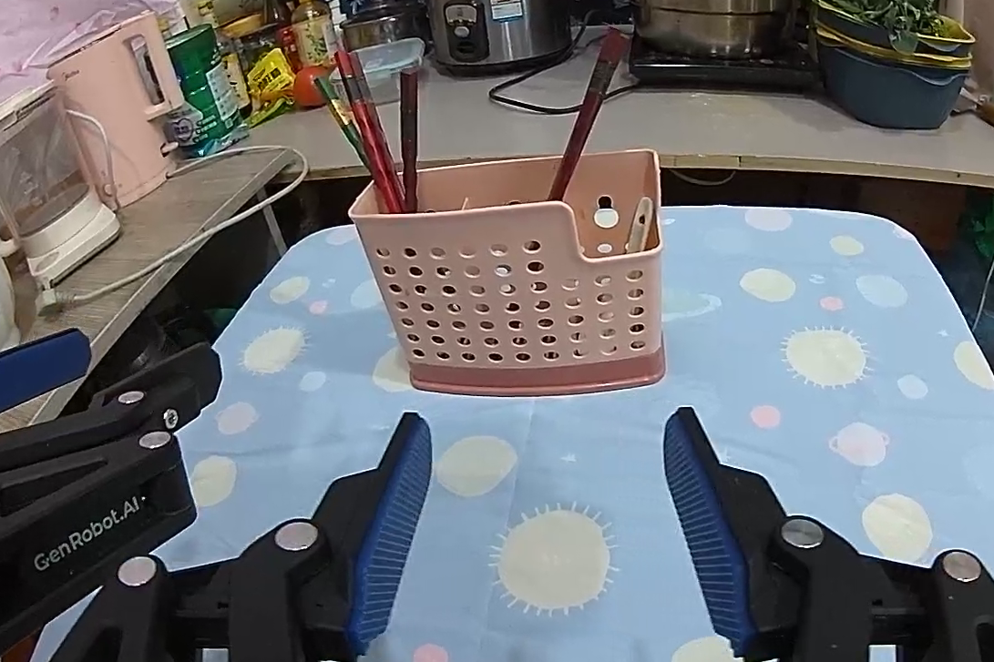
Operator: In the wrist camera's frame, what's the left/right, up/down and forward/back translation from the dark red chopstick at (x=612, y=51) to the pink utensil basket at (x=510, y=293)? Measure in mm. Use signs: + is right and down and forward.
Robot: (-59, 137, 43)
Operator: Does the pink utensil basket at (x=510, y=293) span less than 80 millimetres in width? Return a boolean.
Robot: false
